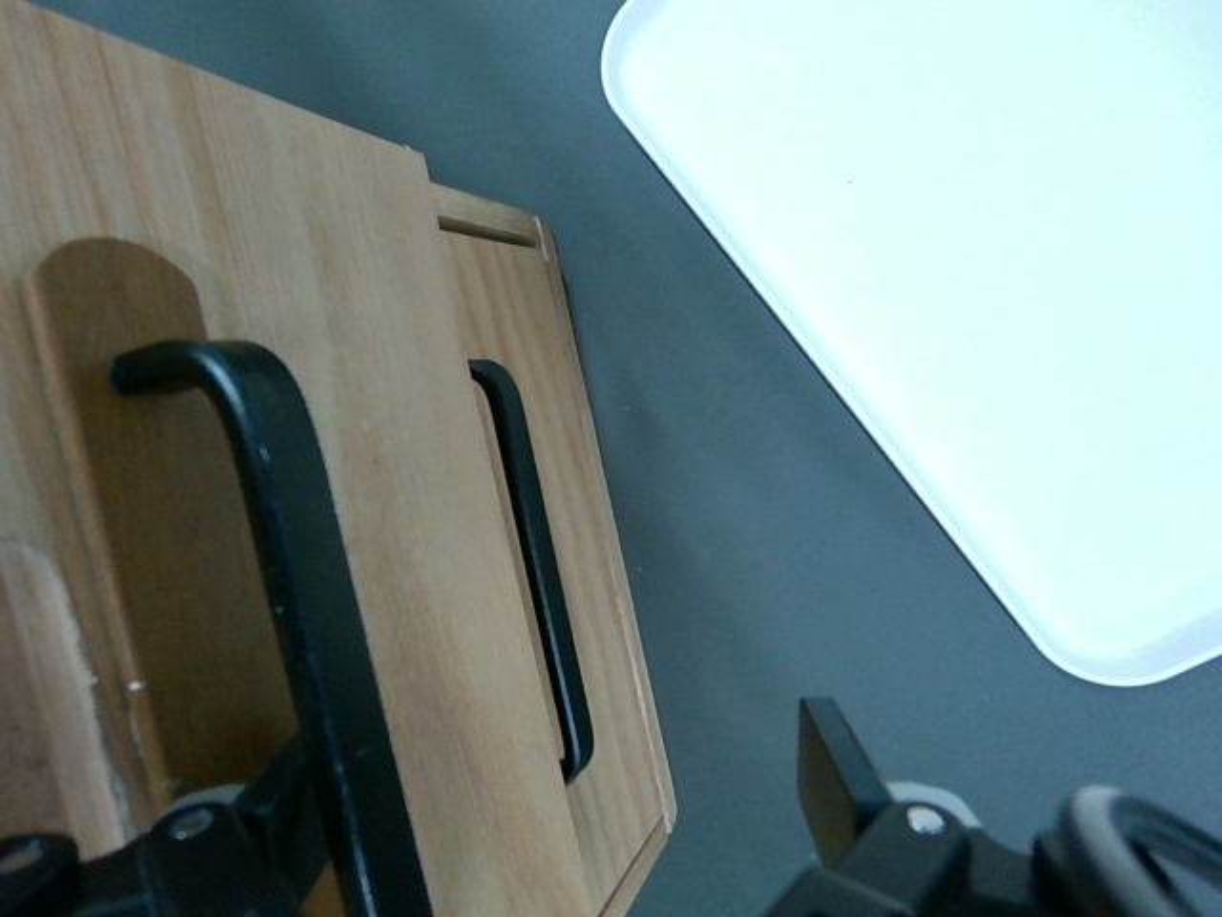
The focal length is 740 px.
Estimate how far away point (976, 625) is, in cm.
33.9
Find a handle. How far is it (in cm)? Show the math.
Location: (531, 526)
Endpoints: (490, 360), (583, 768)
Apparent size = √((583 − 490)² + (768 − 360)²) = 418 px
Physical size ≈ 16.0 cm
Distance = focal length × physical size / apparent size = 740 × 16.0 / 418 = 28.3 cm
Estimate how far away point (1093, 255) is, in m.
0.298
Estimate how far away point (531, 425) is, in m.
0.346
